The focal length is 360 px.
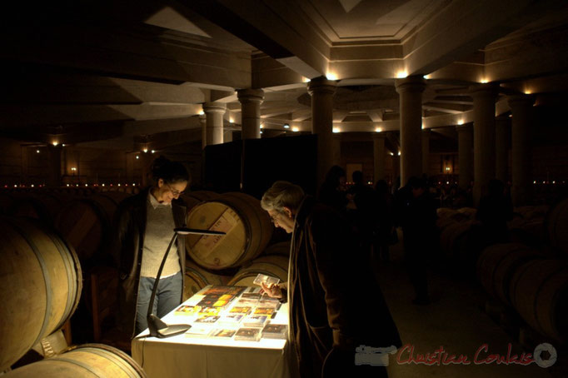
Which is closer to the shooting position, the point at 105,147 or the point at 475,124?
the point at 475,124

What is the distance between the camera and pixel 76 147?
2583 cm

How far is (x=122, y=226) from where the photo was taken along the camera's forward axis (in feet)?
10.4

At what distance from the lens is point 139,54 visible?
25.8 feet

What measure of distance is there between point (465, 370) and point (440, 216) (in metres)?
5.81

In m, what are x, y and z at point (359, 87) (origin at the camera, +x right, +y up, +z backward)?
(3.08, 4.16, -14.53)

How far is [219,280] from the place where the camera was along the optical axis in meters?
4.54

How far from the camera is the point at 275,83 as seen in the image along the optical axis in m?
9.84

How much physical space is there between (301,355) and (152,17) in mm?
7266

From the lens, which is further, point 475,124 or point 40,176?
point 40,176

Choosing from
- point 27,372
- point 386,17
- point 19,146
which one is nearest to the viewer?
point 27,372

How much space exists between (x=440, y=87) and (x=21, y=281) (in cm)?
1317

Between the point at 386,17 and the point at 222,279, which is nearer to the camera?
the point at 222,279

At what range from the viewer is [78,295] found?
2488mm

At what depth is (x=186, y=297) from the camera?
4465 millimetres

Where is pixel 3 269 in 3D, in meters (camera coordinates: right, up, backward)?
(-1.45, -0.42, -1.85)

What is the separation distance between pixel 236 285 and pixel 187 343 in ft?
4.63

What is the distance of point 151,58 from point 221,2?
3.88 metres

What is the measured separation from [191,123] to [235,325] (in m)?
17.1

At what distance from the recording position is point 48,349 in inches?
96.8

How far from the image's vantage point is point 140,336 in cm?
233

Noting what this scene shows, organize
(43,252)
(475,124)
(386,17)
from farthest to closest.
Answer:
1. (475,124)
2. (386,17)
3. (43,252)

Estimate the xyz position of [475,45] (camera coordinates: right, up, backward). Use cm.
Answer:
(363, 272, -674)
